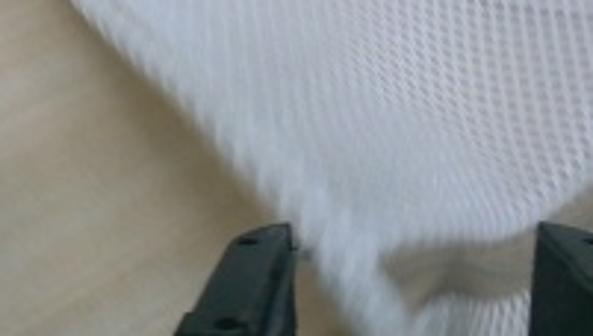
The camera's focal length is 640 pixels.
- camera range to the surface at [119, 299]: 132 mm
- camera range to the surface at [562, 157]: 164 mm
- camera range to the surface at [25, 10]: 170 mm
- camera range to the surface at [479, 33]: 188 mm
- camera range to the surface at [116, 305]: 131 mm
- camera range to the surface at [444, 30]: 187 mm
